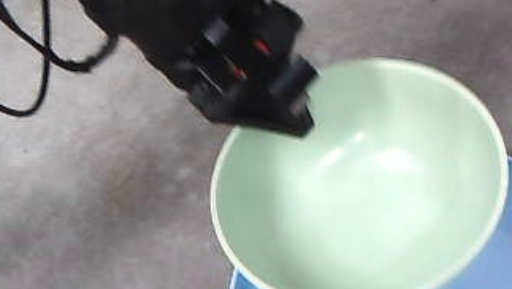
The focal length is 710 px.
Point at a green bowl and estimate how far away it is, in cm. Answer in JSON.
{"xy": [359, 216], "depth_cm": 38.3}
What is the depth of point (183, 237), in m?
0.49
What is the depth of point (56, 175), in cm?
56.2
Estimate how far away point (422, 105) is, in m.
0.36
